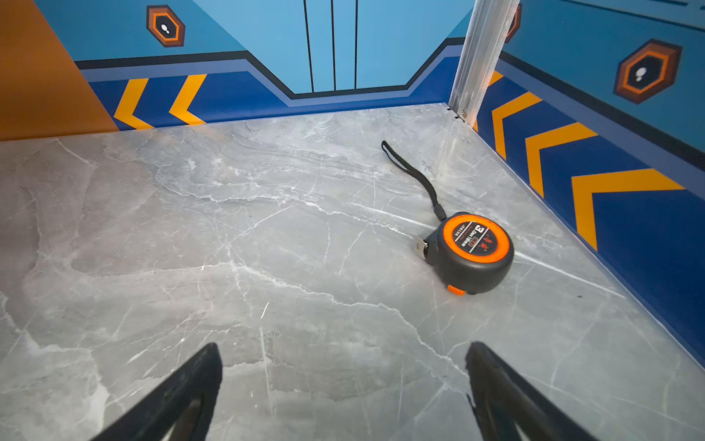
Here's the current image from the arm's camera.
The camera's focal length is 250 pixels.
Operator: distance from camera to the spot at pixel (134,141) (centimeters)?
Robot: Approx. 34.7 centimeters
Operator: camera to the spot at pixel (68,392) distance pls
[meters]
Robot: Approx. 0.154 meters
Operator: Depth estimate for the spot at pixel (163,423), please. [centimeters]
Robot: Approx. 6.6 centimeters
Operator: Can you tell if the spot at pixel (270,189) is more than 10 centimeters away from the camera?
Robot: Yes
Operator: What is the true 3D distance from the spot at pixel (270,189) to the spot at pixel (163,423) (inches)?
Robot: Approx. 8.9 inches
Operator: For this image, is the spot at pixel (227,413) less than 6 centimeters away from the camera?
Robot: No
